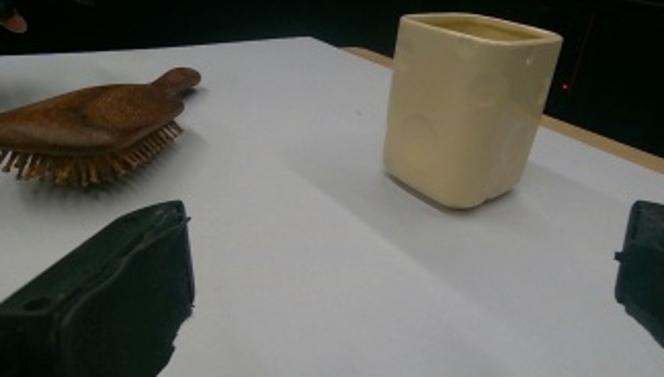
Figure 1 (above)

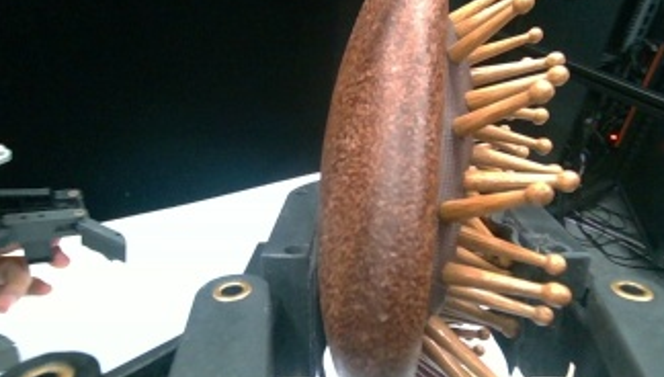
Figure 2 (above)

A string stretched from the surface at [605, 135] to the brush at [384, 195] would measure 2.057 metres.
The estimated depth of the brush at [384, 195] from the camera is 0.061 metres.
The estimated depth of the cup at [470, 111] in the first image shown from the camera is 0.246 metres.
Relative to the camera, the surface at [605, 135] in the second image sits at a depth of 1.765 metres.
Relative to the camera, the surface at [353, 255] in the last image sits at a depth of 0.063 metres.
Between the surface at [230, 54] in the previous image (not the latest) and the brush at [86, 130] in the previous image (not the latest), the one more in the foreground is the brush at [86, 130] in the previous image (not the latest).
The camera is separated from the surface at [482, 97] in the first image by 0.240 metres.
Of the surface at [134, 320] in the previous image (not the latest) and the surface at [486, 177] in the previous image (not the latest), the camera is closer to the surface at [134, 320] in the previous image (not the latest).
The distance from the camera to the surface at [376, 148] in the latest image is 0.063 metres.
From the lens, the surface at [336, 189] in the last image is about 0.066 metres away.
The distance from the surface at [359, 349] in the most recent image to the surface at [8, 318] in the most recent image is 0.491 metres.
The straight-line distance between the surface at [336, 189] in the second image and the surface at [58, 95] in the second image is 1.072 metres.
